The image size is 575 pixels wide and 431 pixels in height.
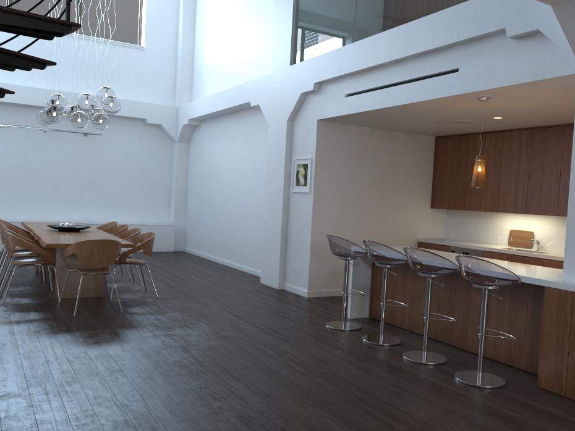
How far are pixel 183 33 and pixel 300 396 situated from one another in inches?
420

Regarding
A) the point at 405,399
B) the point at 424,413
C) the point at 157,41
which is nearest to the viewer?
the point at 424,413

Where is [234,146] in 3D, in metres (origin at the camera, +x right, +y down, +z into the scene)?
(-1.02, -1.34, 10.60)

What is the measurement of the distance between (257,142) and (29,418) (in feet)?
23.0

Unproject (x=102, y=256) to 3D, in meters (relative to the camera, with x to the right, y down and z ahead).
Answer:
(-2.04, 0.45, 6.06)

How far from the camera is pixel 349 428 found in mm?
3337

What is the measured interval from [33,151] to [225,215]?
4.33m

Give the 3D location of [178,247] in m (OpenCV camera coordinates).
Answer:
(-2.54, 0.75, 12.89)

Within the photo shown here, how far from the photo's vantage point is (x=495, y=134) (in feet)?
25.3

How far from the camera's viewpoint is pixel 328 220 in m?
7.84

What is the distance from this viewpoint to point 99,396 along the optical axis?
3.67 metres

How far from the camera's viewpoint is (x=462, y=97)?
5518 mm

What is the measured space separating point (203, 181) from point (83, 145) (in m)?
2.73

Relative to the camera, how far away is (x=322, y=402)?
3755mm

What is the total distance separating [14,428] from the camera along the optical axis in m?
3.13

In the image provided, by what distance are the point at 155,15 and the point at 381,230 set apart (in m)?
7.84

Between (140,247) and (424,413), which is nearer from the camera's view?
(424,413)

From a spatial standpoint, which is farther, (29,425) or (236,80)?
(236,80)

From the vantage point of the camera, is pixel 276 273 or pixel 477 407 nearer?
pixel 477 407

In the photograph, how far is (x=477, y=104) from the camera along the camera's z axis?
19.1ft

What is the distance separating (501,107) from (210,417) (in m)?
4.52

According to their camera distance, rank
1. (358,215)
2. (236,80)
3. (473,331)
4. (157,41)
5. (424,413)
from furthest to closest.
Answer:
(157,41) > (236,80) > (358,215) > (473,331) > (424,413)

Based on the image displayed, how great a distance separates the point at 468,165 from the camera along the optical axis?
8117 mm
